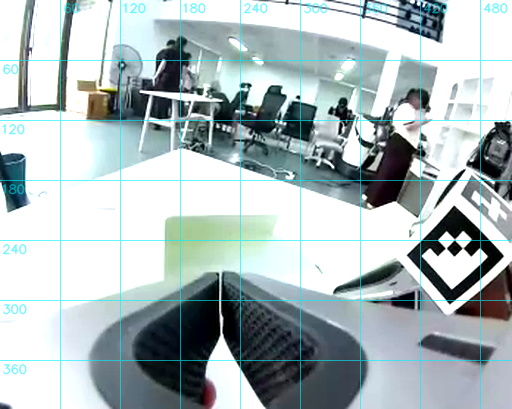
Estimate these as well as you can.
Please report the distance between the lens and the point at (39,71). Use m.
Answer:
2.6 m
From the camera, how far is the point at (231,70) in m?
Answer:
7.0 m
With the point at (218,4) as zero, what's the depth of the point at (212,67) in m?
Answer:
2.9 m
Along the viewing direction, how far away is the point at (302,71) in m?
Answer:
6.6 m
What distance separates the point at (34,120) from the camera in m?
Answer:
2.6 m
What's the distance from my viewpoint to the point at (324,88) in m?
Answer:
7.3 m
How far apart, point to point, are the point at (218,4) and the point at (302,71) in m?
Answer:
3.7 m
